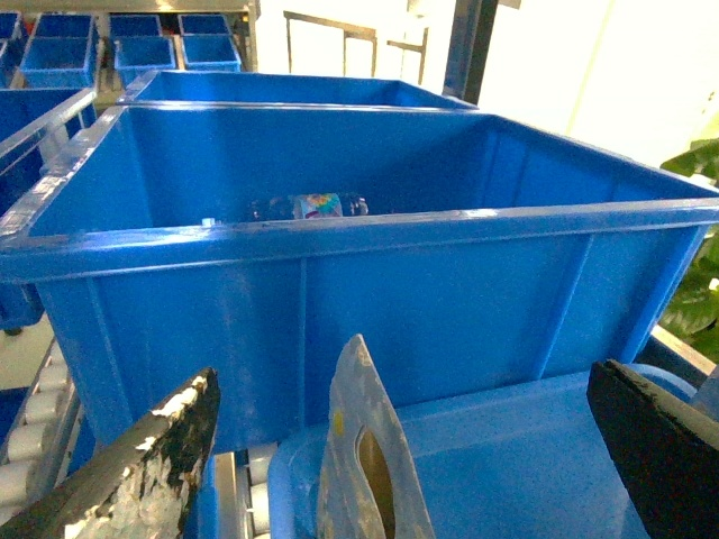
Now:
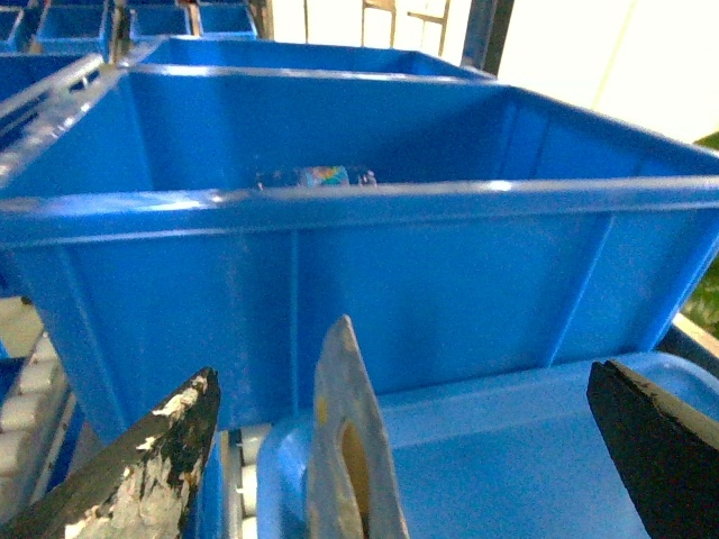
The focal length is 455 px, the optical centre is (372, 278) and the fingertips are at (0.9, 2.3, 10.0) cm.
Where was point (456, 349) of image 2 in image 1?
[449, 367]
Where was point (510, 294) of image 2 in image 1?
[499, 313]
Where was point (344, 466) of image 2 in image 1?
[363, 472]
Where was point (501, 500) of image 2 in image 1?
[499, 506]
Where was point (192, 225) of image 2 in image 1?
[205, 256]
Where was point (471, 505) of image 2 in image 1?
[470, 511]
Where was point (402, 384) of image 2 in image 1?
[399, 401]
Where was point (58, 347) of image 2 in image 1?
[77, 373]
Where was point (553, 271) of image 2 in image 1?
[539, 290]
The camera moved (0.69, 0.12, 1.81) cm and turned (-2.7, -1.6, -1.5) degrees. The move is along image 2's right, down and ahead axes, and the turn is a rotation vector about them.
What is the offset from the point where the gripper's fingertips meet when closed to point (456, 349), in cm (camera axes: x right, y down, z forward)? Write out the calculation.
In image 1: (449, 367)
Lens distortion: small
Corrected for the turn = (449, 367) rotated by (2.7, 1.6, 1.5) degrees = (459, 347)
Parallax in x = 459 − 456 = 3 px, too small to triangulate
Depth ≈ 30.9 cm
Right of the camera = (x − centre x) × depth ÷ focal length = (456 − 372) × 30.9 ÷ 455 = 5.7 cm
Down from the camera = (y − centre y) × depth ÷ focal length = (349 − 278) × 30.9 ÷ 455 = 4.8 cm
From the fingertips = (right, down, depth) − fingertips = (5.7, 4.8, 30.9) − (0.9, 2.3, 10.0) = (4.8, 2.5, 20.9) cm
Between the fingers? no
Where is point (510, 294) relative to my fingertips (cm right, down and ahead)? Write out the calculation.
In image 1: (499, 313)
Lens distortion: small
Corrected for the turn = (499, 313) rotated by (2.7, 1.6, 1.5) degrees = (512, 295)
Parallax in x = 512 − 510 = 2 px, too small to triangulate
Depth ≈ 29.3 cm
Right of the camera = (x − centre x) × depth ÷ focal length = (510 − 372) × 29.3 ÷ 455 = 8.9 cm
Down from the camera = (y − centre y) × depth ÷ focal length = (294 − 278) × 29.3 ÷ 455 = 1.0 cm
From the fingertips = (right, down, depth) − fingertips = (8.9, 1.0, 29.3) − (0.9, 2.3, 10.0) = (8.0, -1.3, 19.3) cm
Between the fingers? no
